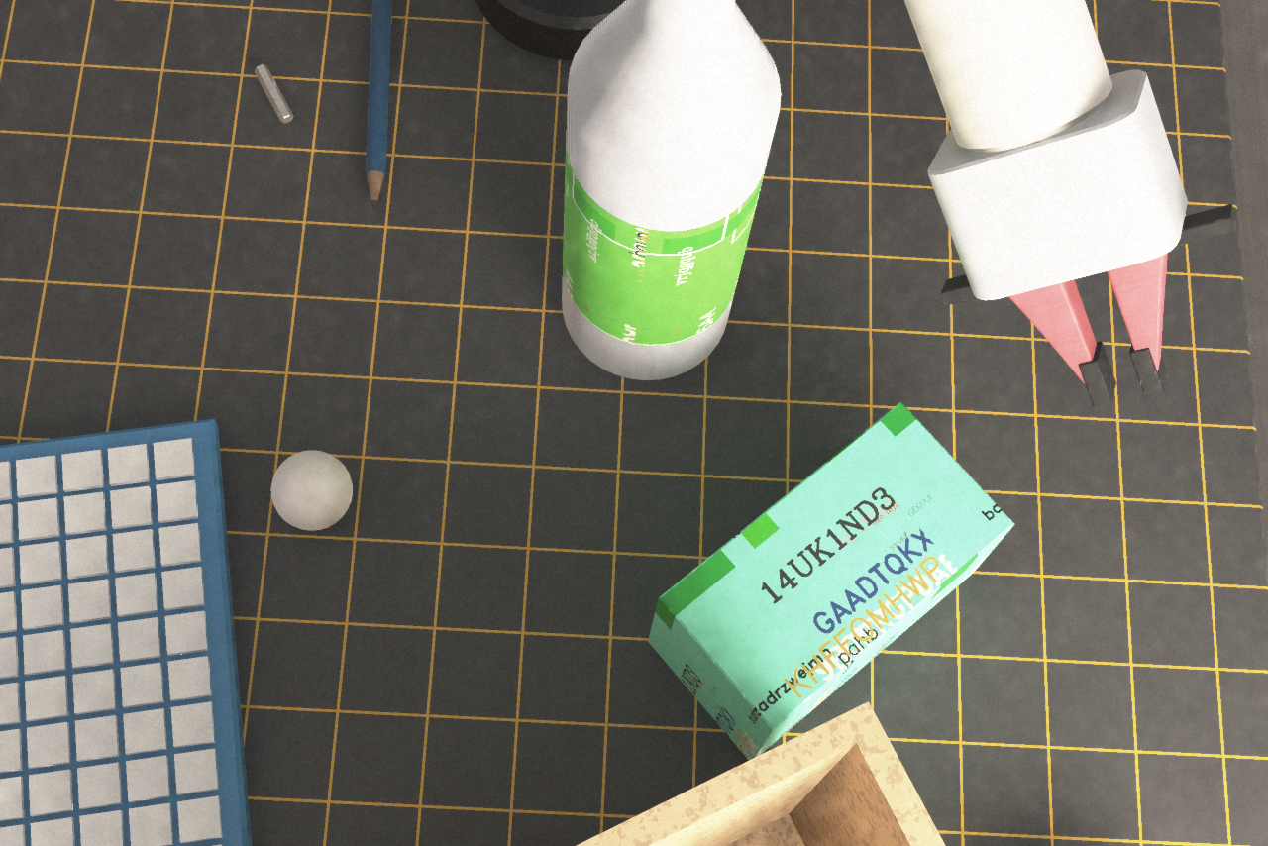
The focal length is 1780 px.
Q1. Between the point at (1185, 166) and the ball at (311, 489), which is at greater depth?
A1. The point at (1185, 166)

Q2. the point at (782, 117) vs the point at (884, 632), which is further away
A2. The point at (782, 117)

Q3. If I drew a straight line from the ball at (311, 489) to the box at (825, 580), how long would it be?
A3. 0.215m

